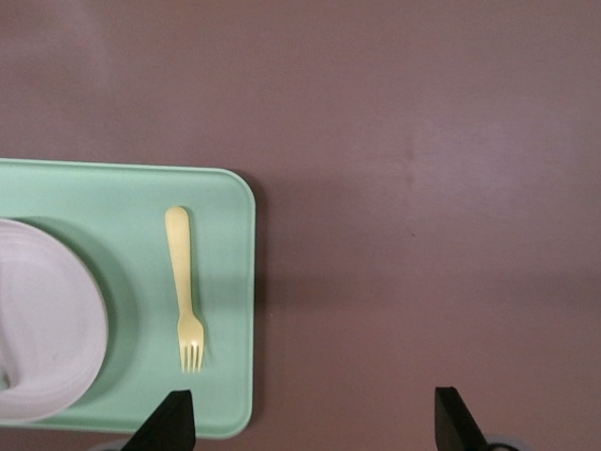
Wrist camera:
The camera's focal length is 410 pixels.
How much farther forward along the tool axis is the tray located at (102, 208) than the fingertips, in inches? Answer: Around 9.0 in forward.
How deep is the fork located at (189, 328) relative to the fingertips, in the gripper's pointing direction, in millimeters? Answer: 228 mm more.
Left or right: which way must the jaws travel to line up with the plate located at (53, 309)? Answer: Left, as far as I can tell.
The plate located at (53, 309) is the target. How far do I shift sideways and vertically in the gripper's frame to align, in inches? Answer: Shift 10.5 in left and 1.2 in down.
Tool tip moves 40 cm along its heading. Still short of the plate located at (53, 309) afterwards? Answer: nope
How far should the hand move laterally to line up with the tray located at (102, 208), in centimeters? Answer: Estimate: 21.1 cm left.
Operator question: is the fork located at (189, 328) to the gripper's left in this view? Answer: yep
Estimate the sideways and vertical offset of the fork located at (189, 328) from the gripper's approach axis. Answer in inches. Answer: Go 5.3 in left and 1.9 in down.
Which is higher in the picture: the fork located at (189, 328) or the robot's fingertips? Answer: In the picture, the fork located at (189, 328) appears higher than the robot's fingertips.
